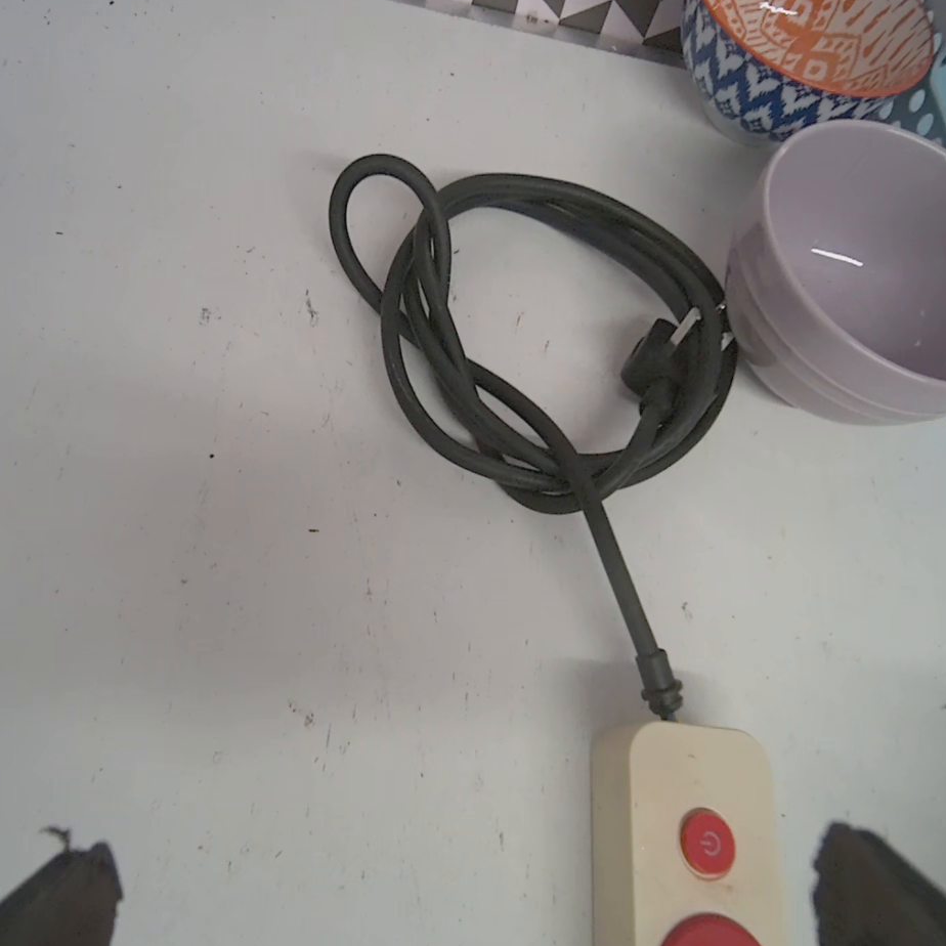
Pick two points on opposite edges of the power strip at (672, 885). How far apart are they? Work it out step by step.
Real size ~ 5.3 cm
Edge pixels: (592, 886), (781, 884)
Apparent size = sqrt((781 - 592)**2 + (886 - 884)**2) = 189 px
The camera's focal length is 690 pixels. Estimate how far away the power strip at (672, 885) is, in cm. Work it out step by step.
Distance = focal length * real size / apparent size = 690 * 5.3 / 189 = 19.3 cm
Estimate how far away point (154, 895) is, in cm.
20.0
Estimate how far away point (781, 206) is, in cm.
30.4
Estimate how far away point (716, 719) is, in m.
0.242
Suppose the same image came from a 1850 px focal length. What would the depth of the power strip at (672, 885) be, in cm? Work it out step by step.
Distance = focal length * real size / apparent size = 1850 * 5.3 / 189 = 51.9 cm
